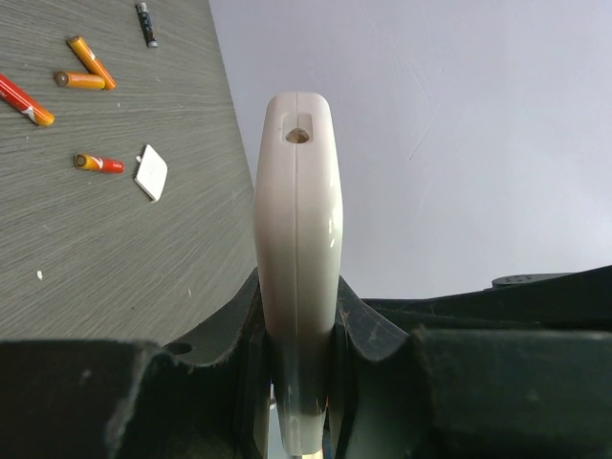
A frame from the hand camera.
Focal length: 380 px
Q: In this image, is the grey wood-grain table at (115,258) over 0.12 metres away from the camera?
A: yes
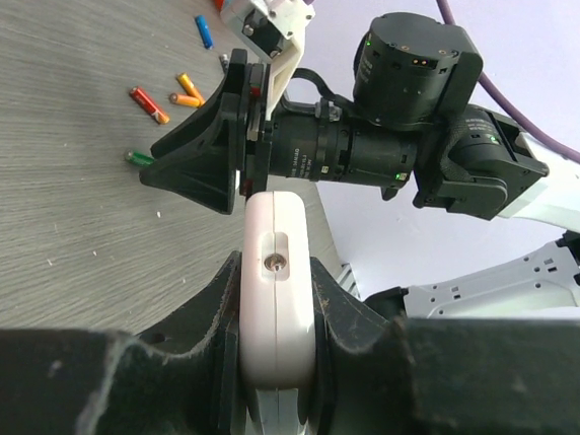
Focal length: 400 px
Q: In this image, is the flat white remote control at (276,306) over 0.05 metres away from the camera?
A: yes
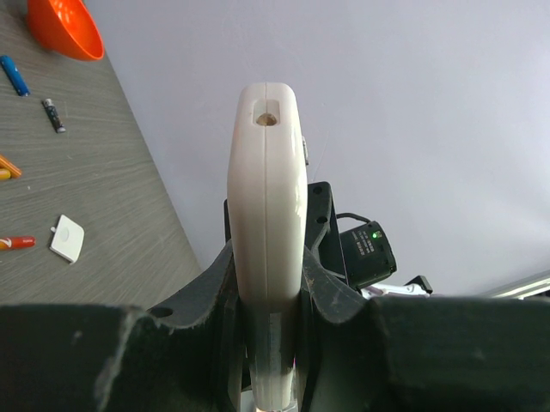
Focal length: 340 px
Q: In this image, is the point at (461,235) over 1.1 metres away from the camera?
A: no
